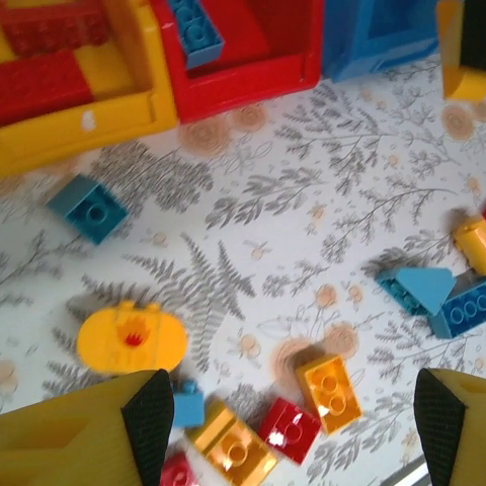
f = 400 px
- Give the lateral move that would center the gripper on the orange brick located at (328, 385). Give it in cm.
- 2.9 cm to the right or so.
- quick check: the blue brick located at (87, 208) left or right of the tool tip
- From what I can see, left.
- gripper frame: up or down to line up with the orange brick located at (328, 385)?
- Shift down.
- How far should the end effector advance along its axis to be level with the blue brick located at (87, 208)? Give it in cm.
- 16.6 cm from the fingertips.
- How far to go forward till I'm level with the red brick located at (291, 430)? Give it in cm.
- Close to 11.7 cm.
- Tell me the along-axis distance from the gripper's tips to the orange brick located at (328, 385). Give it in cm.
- Estimated 14.5 cm.
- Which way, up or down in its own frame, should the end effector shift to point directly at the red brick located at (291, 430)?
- The gripper should go down.
